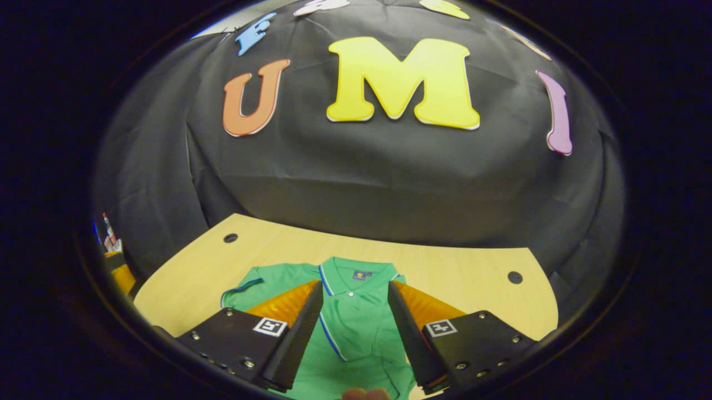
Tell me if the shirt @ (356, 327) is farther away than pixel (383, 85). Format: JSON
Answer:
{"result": false}
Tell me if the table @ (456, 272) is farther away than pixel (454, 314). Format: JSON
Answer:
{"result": true}
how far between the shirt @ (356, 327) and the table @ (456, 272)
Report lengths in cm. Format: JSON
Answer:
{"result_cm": 27.1}
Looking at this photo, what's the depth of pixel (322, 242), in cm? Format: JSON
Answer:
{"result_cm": 47.8}
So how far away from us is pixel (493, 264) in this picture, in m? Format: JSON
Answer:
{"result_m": 0.352}
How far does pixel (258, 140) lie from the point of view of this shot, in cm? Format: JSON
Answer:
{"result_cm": 44.0}
